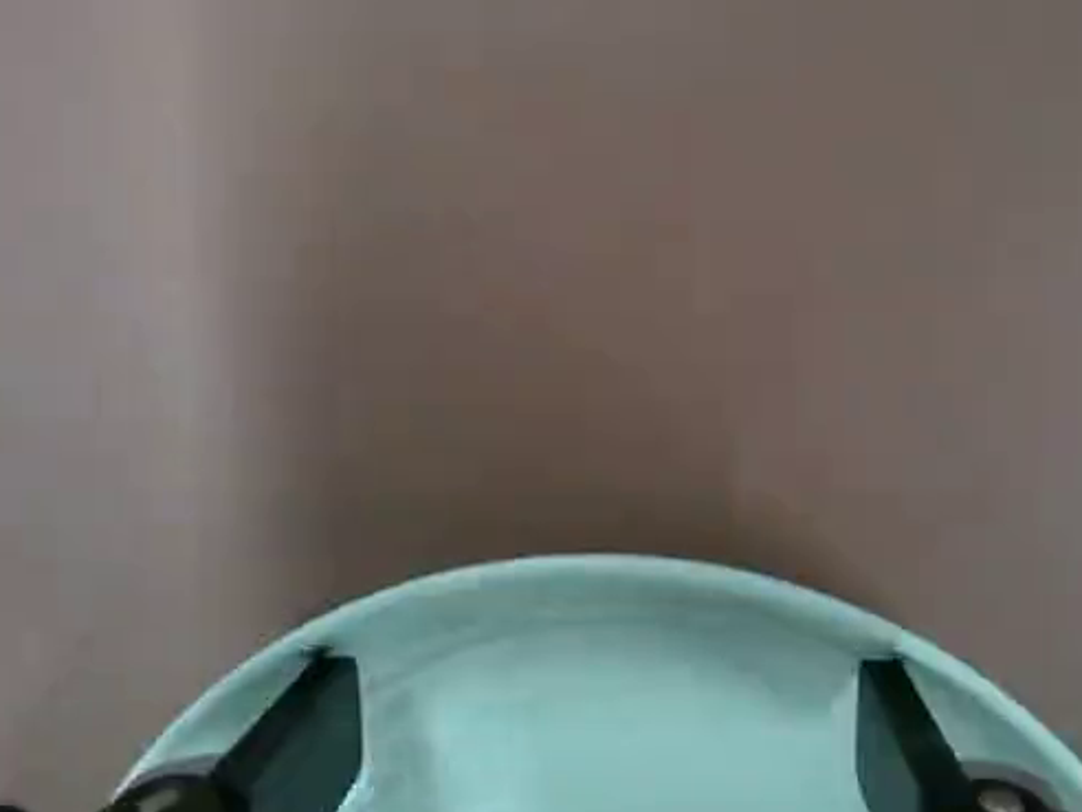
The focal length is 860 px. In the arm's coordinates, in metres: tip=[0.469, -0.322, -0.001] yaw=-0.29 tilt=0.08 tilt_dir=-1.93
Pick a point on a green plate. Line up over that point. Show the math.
Green plate: at (610, 777)
Spot straight below the gripper: (614, 671)
Gap right in the picture ~ -0.001 m
Gap up in the picture ~ -0.021 m
Picture right, in the arm's axes = (cos(yaw), sin(yaw)) = (cos(-0.29), sin(-0.29)) = (0.958, -0.286)
Picture up, in the arm's axes = (-sin(yaw), cos(yaw)) = (0.286, 0.958)
Move = gap right * picture right + gap up * picture up = -0.001 * (0.958, -0.286) + (-0.021) * (0.286, 0.958) = (-0.007, -0.020) m
Goal = tip + move = (0.469, -0.322) + (-0.007, -0.020) = (0.462, -0.342) m
Length of the move = sqrt((-0.007)**2 + (-0.020)**2) = 0.021 m
Lined up before moving (within 0.02 m)? 0.021 >= 0.02, so no
